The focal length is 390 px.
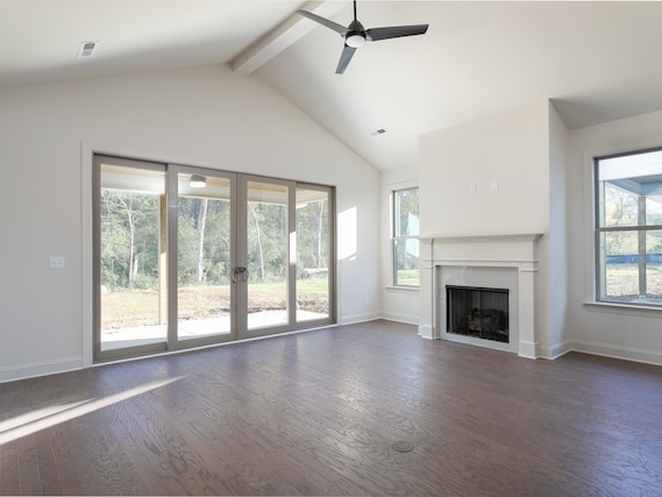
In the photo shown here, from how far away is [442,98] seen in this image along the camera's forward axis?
4990 millimetres

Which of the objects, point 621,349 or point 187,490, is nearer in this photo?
point 187,490

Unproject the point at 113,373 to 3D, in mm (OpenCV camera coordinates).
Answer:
(-2291, 1312, 4135)

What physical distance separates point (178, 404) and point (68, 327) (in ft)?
6.15

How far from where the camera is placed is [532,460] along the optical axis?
2.29m

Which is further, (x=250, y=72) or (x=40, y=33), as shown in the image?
(x=250, y=72)

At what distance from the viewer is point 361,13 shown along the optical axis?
13.6ft

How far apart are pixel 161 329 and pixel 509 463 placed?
13.8 ft

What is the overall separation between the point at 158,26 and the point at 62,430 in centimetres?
335

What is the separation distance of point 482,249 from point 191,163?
13.0 feet

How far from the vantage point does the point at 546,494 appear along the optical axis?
77.7 inches

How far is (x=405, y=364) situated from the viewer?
4.30 m

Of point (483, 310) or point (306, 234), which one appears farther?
point (306, 234)

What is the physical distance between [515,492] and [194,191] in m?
4.67

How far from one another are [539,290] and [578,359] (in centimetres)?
90

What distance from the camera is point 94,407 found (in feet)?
10.5

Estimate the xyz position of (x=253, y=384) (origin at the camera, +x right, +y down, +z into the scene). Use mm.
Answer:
(-743, 1300, 3709)

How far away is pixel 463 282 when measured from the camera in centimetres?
534

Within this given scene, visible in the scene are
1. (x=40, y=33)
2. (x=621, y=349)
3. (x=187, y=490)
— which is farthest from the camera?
(x=621, y=349)

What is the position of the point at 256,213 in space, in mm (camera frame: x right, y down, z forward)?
(-1096, -517, 5730)

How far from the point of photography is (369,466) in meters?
2.27

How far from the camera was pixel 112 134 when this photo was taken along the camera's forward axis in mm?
4465

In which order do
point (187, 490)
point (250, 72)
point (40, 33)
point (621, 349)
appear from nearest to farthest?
1. point (187, 490)
2. point (40, 33)
3. point (621, 349)
4. point (250, 72)
